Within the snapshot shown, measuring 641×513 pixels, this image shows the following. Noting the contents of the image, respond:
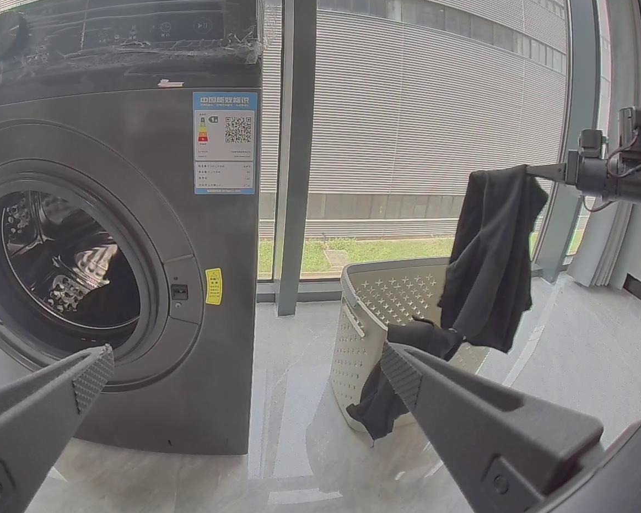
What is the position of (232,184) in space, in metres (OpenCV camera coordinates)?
(-0.094, -0.077, 0.293)

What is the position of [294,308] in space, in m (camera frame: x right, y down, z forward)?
(-0.091, 0.191, 1.067)

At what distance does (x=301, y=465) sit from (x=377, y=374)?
288 millimetres

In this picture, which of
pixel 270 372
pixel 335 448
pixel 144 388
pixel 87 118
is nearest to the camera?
pixel 87 118

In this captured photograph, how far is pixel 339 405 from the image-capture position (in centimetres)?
74.1

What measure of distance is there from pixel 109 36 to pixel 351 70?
0.833 meters

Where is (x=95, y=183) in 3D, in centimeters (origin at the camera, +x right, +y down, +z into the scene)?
(-25.2, -7.7, 25.3)

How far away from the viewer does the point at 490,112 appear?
3.497ft

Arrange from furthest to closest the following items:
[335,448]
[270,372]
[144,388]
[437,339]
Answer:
1. [270,372]
2. [335,448]
3. [437,339]
4. [144,388]

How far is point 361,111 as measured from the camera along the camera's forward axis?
919 mm

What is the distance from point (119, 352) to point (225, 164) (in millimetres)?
340

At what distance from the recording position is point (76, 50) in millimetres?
169

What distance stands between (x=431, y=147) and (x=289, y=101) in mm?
607

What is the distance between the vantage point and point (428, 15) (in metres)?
0.804

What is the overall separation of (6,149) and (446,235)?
144.3 centimetres

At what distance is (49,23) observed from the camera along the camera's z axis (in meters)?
0.145

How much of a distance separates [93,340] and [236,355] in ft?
0.889

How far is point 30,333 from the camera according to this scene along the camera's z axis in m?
0.323

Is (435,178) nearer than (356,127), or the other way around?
(356,127)

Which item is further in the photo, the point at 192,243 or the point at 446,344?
the point at 446,344

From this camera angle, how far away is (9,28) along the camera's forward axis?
4.83 inches

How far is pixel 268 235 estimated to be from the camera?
41.03 inches

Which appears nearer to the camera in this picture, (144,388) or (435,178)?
(144,388)
